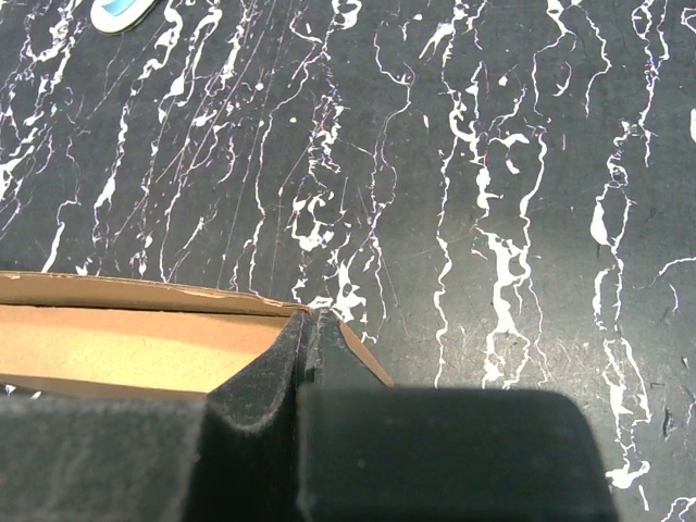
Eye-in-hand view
**How much farther off is the surface at (648, 439) than the surface at (109, 302)?**
~0.052 m

**the depth at the surface at (35, 84)?**
~0.456 m

**distance the surface at (618, 230) and the surface at (26, 347)**
~0.314 m

